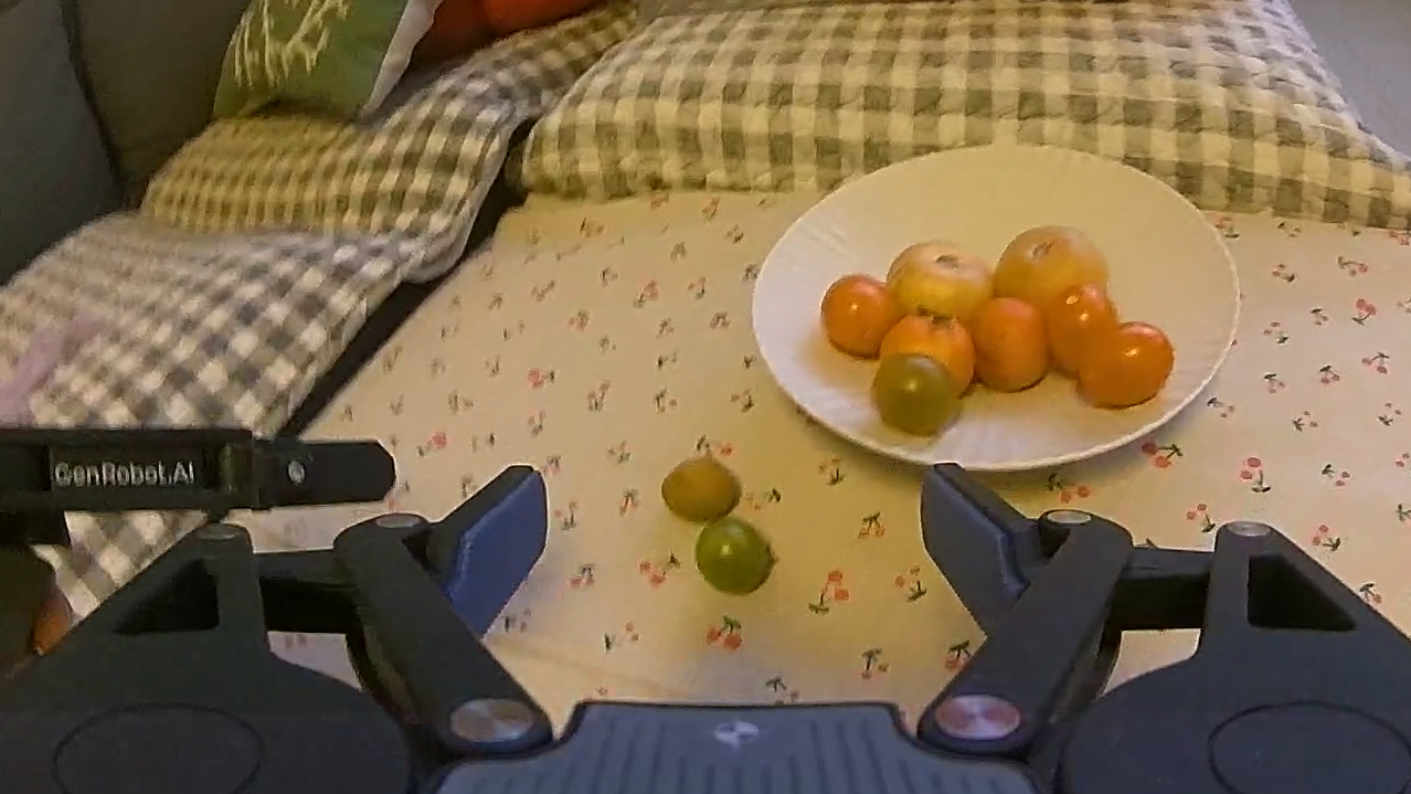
Input: Seen from the wrist camera, is moving the green fruit at column 736, row 558 toward the white plate at column 1171, row 273 a move to the right or to the left?
Output: right
Input: relative to the green tomato at column 914, row 388, is the white plate at column 1171, row 273 left or right in the picture?
Output: right
Input: is a 2 cm opening between the fingers wide enough for the green fruit at column 736, row 558?
Output: No
Input: can you tell me if the white plate at column 1171, row 273 is down or up from the green fruit at column 736, row 558 in the picture?
Output: up
Input: Is the green tomato at column 914, row 388 narrow enough to fit between gripper fingers that open to 6.1 cm?
Output: Yes
Input: Down or up in the picture: which way must the green tomato at column 914, row 388 go to end up at the green fruit at column 736, row 558?
Output: down
